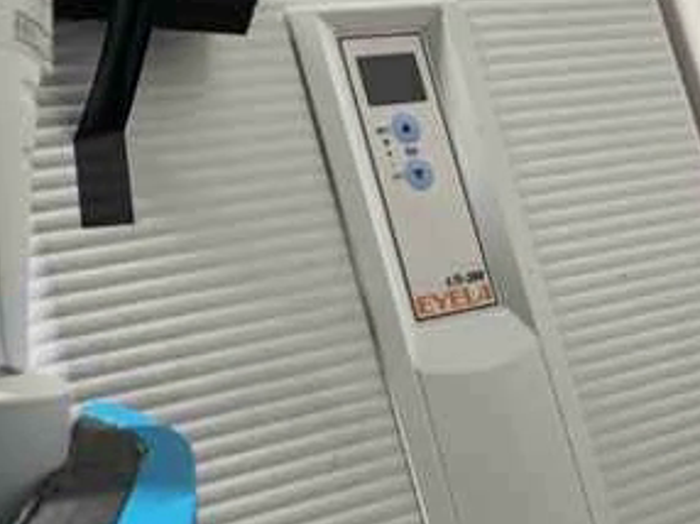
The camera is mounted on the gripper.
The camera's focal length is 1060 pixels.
What's the camera's distance to the point at [50, 236]? 14.2 inches
distance from camera to the point at [586, 179]? 17.4 inches
Can you tell how far the point at [583, 307] is from the camera? 16.7 inches
What's the depth to the point at [544, 361]? 16.1 inches
What's the z-distance of the point at [549, 295] from the camera? 16.5 inches
